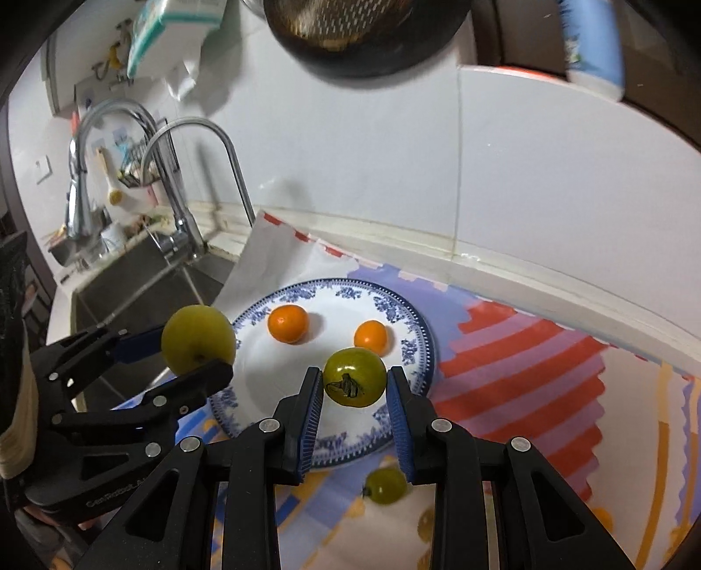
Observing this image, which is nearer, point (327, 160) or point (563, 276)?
point (563, 276)

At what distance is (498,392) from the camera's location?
204 millimetres

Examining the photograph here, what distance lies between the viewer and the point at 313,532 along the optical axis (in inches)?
5.41

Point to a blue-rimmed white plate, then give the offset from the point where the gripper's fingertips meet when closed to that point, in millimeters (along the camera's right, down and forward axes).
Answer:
(416, 347), offset (56, 5, 111)

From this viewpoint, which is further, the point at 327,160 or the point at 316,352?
the point at 327,160

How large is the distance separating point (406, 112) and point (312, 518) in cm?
35.6

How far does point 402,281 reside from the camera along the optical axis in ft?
1.042

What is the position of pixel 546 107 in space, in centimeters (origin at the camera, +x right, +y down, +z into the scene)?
(15.8, -16.0, 13.5)

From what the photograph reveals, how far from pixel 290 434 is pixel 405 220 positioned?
0.277 metres

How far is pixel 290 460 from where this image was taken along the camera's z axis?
0.064 meters

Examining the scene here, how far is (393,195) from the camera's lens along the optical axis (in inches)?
11.36

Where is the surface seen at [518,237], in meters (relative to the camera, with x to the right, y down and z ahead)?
(0.165, -0.064, 0.231)

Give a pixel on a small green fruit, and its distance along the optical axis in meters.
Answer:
[386, 485], 0.145 meters

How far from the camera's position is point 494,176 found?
0.683ft

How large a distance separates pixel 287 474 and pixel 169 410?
74 mm

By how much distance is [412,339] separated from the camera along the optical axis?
0.249 m

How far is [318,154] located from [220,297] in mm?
218

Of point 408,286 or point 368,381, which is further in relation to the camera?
point 408,286

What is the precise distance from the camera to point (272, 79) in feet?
0.829
